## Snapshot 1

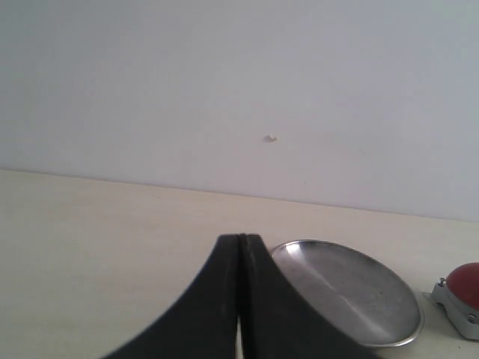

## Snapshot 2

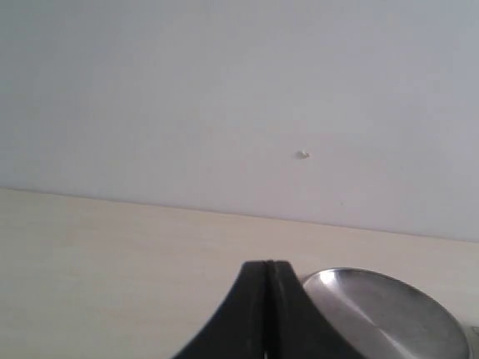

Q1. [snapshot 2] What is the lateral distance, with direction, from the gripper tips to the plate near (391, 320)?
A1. 15.1 cm to the right

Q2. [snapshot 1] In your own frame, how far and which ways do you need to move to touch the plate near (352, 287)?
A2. 15.1 cm to the right, 25.9 cm down, 30.7 cm forward

